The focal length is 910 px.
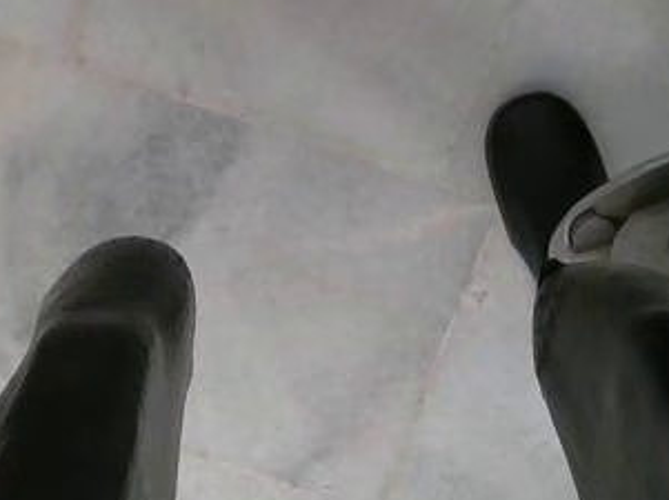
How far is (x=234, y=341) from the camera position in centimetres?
68.6

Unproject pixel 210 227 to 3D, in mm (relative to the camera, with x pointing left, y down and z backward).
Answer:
(93, -17, -669)

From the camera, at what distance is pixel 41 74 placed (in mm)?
658

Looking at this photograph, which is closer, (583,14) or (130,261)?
(130,261)

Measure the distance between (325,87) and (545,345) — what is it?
1.796ft

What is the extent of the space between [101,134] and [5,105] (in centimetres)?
7.8

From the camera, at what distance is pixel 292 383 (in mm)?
688

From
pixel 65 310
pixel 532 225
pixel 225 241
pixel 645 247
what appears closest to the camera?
pixel 65 310

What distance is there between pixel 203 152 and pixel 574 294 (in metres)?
0.58

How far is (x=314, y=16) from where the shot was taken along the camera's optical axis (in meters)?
0.63

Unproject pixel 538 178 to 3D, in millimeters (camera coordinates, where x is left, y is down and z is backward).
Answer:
(-133, -47, -599)

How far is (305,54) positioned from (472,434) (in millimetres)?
302

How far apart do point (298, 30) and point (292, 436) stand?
304mm

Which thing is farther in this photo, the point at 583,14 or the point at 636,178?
the point at 583,14

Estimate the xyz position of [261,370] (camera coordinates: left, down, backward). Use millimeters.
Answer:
(56, 90, -689)

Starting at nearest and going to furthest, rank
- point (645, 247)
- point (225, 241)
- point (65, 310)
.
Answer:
point (65, 310), point (645, 247), point (225, 241)

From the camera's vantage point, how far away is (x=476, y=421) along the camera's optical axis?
67.9cm

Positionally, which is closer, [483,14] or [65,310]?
[65,310]

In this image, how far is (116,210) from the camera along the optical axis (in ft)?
2.21

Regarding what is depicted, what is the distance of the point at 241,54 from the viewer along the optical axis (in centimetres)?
63.8

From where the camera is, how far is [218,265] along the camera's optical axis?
67.5cm

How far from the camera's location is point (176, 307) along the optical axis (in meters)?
0.09

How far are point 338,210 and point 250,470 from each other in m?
0.22
